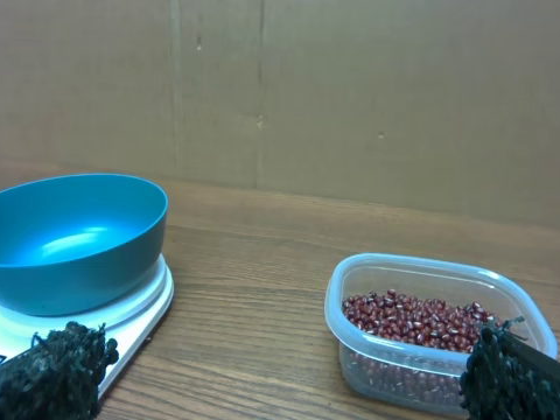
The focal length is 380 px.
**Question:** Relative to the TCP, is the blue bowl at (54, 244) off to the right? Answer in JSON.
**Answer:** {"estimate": false}

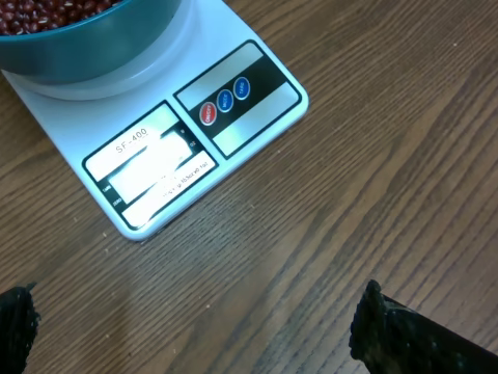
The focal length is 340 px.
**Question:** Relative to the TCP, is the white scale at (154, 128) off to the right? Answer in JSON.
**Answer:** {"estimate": false}

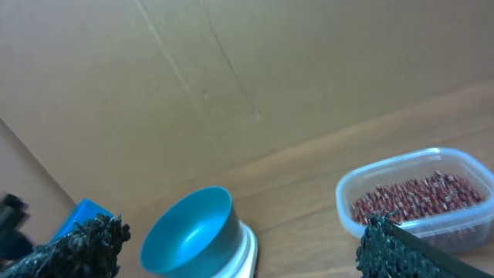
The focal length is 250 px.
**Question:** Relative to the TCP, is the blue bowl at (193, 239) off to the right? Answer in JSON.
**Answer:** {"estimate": false}

